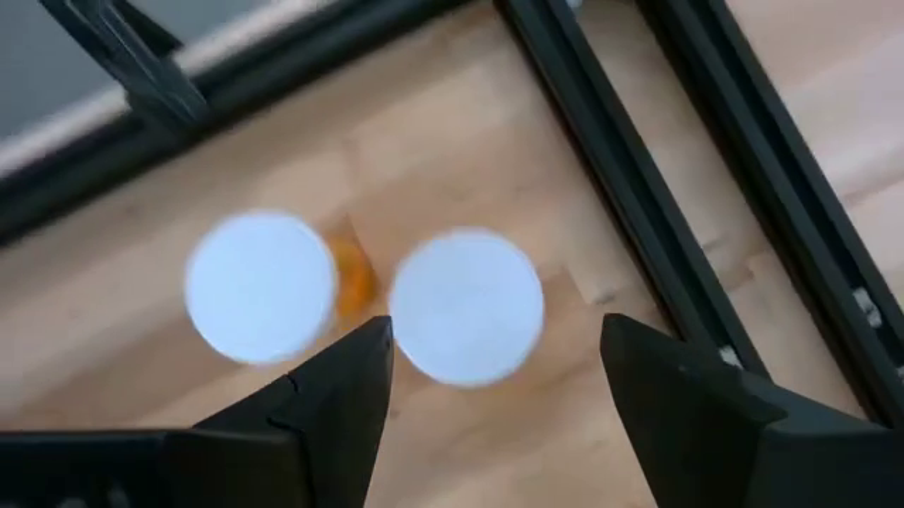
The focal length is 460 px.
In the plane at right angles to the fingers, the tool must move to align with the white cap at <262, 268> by 7.0 centimetres left and 0.4 centimetres up.
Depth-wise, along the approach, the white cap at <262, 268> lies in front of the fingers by 3.0 centimetres.
